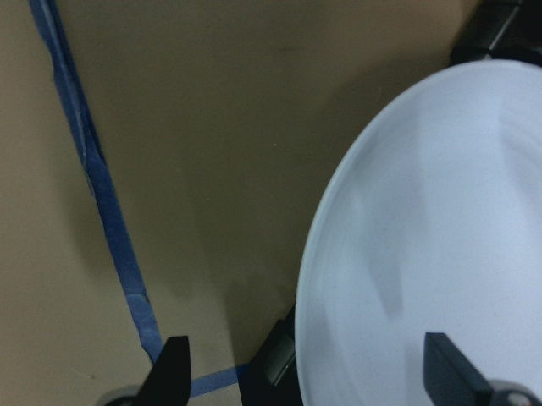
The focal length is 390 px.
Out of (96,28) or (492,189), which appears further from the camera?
(492,189)

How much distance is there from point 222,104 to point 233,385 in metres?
0.143

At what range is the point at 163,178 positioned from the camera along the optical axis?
0.581ft

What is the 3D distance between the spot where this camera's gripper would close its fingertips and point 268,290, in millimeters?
44

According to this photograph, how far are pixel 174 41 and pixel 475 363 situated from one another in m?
0.207

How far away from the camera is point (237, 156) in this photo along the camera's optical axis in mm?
182

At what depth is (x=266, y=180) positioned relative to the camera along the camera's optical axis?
7.38 inches

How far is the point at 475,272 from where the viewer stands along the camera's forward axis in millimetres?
194

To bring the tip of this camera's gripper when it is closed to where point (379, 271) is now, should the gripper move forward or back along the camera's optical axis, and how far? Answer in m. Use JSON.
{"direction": "forward", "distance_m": 0.019}

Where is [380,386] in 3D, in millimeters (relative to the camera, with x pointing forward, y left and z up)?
(180, -49, -84)

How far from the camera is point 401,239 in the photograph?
18.1cm

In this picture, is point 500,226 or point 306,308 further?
point 500,226

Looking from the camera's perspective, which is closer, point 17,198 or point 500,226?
point 17,198

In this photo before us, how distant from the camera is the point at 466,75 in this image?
0.499ft

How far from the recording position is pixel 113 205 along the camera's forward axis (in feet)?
0.574

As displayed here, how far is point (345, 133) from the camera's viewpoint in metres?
0.191

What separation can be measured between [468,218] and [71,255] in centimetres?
18.5

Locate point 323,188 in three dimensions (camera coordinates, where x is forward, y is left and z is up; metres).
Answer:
(0.195, -0.025, 0.008)

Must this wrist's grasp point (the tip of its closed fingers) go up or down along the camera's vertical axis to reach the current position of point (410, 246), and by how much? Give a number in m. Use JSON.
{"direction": "up", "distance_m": 0.038}

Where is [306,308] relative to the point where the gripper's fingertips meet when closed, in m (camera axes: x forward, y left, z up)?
(-0.012, 0.000, 0.018)

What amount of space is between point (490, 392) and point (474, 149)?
0.110 m

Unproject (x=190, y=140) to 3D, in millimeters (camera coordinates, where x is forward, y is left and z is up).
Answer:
(176, 37, 29)

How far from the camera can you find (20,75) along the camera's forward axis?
0.515ft

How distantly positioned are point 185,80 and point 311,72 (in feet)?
0.187

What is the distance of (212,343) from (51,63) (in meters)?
0.146
